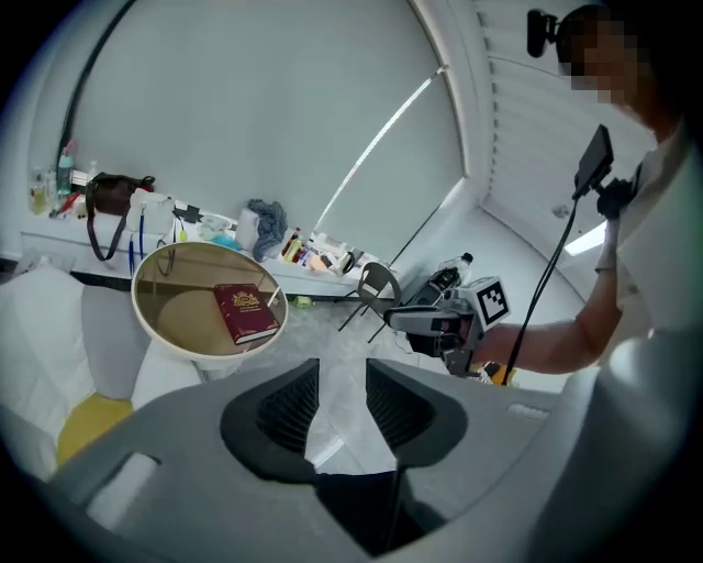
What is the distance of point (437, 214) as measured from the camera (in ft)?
7.82

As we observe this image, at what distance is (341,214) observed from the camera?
4.521ft

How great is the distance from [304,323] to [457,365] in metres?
1.26

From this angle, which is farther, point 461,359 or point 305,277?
point 305,277

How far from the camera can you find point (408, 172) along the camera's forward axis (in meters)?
1.46

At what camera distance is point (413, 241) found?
101.09 inches

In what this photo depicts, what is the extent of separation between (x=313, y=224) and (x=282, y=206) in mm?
300

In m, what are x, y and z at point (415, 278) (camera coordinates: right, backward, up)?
(1.211, -3.004, 0.008)

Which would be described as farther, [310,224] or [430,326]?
[310,224]

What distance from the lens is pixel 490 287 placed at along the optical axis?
0.21 m

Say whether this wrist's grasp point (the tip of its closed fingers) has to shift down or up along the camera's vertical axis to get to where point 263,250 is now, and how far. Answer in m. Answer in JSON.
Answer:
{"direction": "up", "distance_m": 0.222}

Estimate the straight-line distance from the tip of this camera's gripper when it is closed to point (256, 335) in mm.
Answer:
487

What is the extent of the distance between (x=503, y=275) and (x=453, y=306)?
337.5 cm

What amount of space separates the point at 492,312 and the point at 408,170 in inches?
67.95

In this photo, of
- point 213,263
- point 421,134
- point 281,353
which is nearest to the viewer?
point 213,263

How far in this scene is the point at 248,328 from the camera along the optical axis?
0.45 meters

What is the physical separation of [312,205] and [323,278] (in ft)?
2.09

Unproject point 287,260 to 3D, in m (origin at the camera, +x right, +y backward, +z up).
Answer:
(-0.460, -1.148, 0.138)

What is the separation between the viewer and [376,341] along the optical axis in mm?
1787

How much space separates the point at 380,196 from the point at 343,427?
1845mm

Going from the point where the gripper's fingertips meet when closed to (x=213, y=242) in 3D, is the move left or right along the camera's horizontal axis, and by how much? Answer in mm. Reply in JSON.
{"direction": "left", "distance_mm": 763}

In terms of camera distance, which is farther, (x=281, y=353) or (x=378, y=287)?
(x=378, y=287)

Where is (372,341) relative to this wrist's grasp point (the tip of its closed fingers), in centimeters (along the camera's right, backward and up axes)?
(22.9, -163.6, -62.8)

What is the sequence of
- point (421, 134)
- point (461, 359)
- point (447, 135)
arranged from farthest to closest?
1. point (447, 135)
2. point (421, 134)
3. point (461, 359)

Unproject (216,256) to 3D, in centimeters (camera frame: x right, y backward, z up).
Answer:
(-70.0, -72.7, 11.7)

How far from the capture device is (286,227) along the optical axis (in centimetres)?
93.7

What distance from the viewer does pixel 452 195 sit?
226.3 cm
